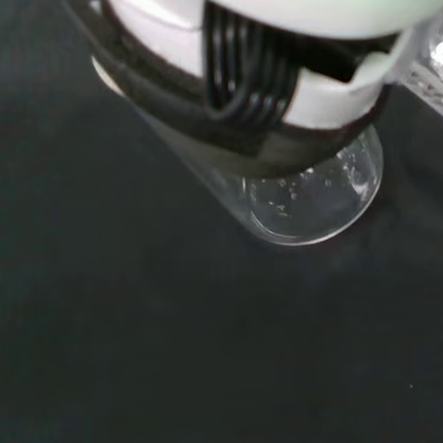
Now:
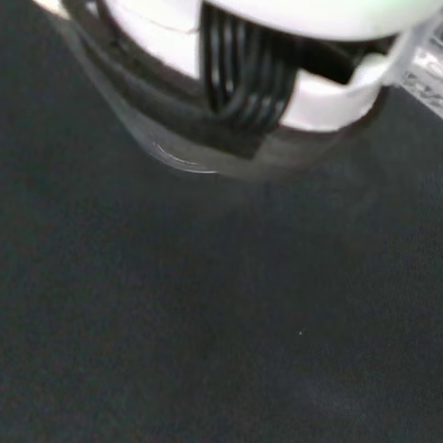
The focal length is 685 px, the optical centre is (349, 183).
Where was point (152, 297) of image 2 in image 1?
[263, 361]
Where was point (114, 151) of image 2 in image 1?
[221, 233]
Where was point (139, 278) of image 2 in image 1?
[251, 344]
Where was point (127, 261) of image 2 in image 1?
[239, 330]
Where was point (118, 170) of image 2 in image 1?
[226, 249]
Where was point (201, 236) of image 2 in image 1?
[303, 297]
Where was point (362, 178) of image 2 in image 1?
out of view
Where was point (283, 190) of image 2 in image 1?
[375, 243]
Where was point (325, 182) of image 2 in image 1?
[414, 229]
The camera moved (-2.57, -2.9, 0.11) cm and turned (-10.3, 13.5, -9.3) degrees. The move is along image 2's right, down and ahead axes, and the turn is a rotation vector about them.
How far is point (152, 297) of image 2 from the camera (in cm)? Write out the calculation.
In image 1: (263, 361)
Lens distortion: small
Without the rotation = (263, 361) rotated by (10.3, -13.5, 9.3) degrees = (77, 211)
Disparity in y = 211 - 297 = -86 px
Pixels from centre = 211 - 183 = 28 px
Depth = (focal length * move down - pixels from centre * move ahead) / disparity = (685 * (-2.9) - 28 * 0.11) / (-86) = (-1986.5 - 3.08) / (-86) = -1989.58 / (-86) = 23.1 cm
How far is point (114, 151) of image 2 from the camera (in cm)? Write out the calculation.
In image 1: (221, 233)
Lens distortion: small
Without the rotation = (221, 233) rotated by (10.3, -13.5, 9.3) degrees = (45, 71)
Disparity in y = 71 - 151 = -80 px
Pixels from centre = 71 - 183 = -112 px
Depth = (focal length * move down - pixels from centre * move ahead) / disparity = (685 * (-2.9) - (-112) * 0.11) / (-80) = (-1986.5 - (-12.32)) / (-80) = -1974.18 / (-80) = 24.7 cm
